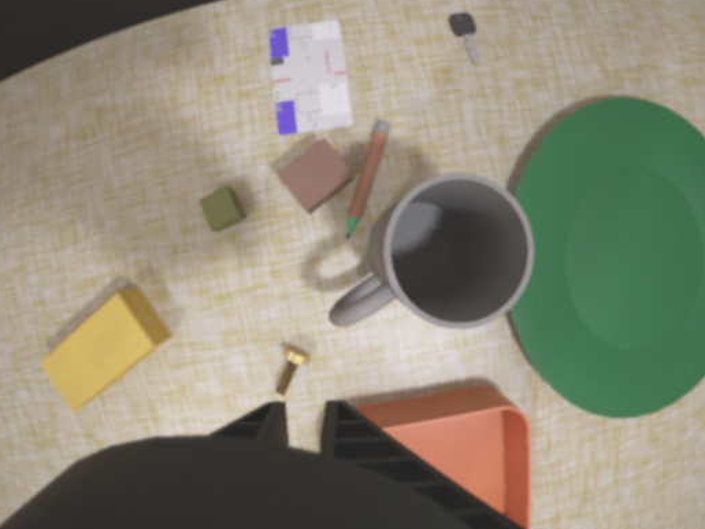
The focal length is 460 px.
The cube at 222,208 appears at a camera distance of 28.9 cm.
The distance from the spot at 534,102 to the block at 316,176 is 18.0 cm.
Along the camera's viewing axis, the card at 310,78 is 30.9 cm out.
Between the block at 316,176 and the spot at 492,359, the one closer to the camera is the block at 316,176.
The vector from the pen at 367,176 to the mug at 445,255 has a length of 7.7 cm.
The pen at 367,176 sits 30.3 cm from the camera.
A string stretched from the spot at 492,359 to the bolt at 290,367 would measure 14.7 cm.
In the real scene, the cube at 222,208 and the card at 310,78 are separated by 11.3 cm, point to point.
